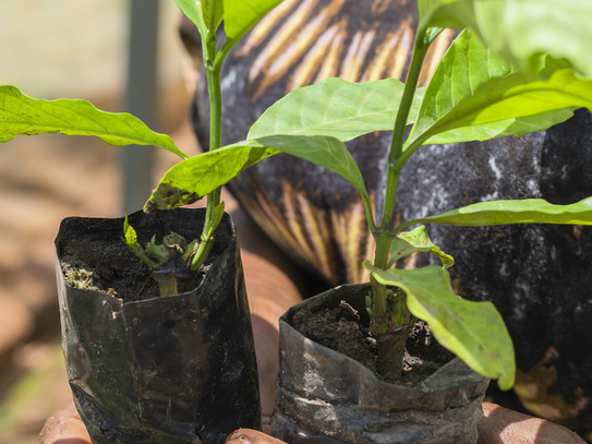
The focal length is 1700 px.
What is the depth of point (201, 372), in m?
0.576
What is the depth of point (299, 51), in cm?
67.1
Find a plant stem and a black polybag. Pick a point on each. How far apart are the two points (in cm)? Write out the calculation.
Plant stem: at (386, 223), depth ≈ 53.9 cm
Black polybag: at (162, 380), depth ≈ 57.2 cm
Gap in the image plane ≈ 9.1 cm
Depth gap = 57.2 - 53.9 = 3.3 cm
Straight-line distance = √(gap in the image plane² + depth gap²) = √(9.1² + 3.3²) = 9.7 cm
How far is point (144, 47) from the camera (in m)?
1.146
